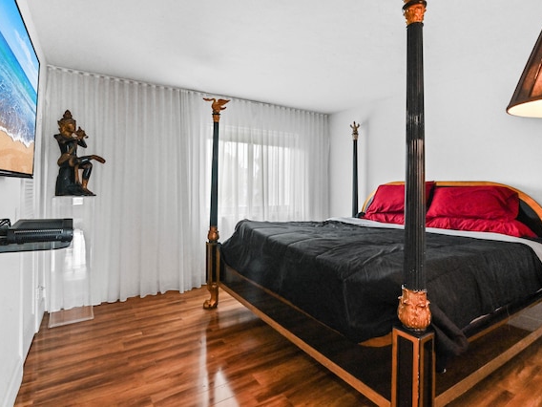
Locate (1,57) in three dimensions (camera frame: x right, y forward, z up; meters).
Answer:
(-1.05, 1.18, 0.57)

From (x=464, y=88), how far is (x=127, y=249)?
4.00 meters

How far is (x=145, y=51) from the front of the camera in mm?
2639

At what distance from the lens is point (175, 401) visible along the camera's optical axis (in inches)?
66.8

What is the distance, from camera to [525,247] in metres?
2.16

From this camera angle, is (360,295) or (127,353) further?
(127,353)

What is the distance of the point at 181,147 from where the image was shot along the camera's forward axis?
11.9ft

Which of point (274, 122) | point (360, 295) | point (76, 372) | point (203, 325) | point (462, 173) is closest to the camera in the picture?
point (360, 295)

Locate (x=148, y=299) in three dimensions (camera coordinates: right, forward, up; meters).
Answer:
(-1.33, 3.30, -1.04)

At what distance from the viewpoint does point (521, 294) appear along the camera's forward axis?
1965mm

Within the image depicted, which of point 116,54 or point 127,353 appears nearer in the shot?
point 127,353

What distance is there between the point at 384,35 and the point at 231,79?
1614 mm

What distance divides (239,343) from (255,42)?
2.38 metres

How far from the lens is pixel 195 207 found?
12.2 feet

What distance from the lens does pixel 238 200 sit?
4.12m

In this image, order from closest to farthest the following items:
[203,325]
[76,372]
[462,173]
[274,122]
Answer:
1. [76,372]
2. [203,325]
3. [462,173]
4. [274,122]

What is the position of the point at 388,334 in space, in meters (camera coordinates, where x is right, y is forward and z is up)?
(0.52, 1.38, -0.58)

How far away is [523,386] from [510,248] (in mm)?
806

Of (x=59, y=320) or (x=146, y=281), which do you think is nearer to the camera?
(x=59, y=320)

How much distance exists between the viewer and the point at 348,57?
2.82 m

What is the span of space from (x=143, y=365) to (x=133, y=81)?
281cm

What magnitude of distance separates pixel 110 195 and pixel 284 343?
2.31 m

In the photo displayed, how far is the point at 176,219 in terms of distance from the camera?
358cm
